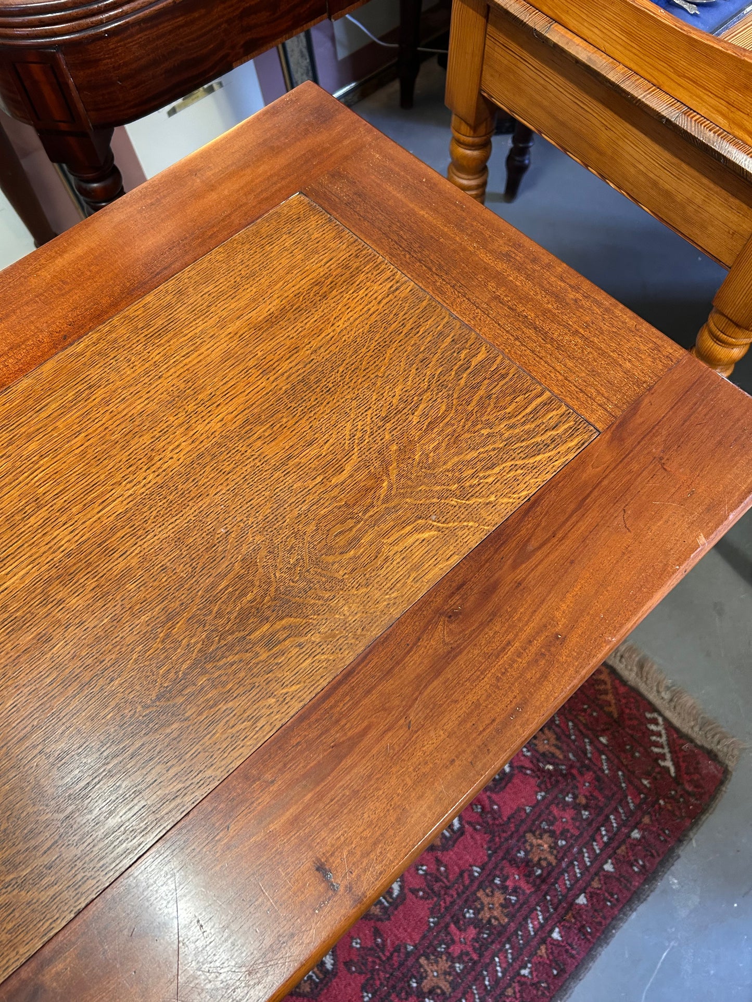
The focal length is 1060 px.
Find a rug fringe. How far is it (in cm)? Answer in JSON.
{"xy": [675, 703], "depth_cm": 147.3}
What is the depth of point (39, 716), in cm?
91.7
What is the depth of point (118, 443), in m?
1.00
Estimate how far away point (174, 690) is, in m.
0.92
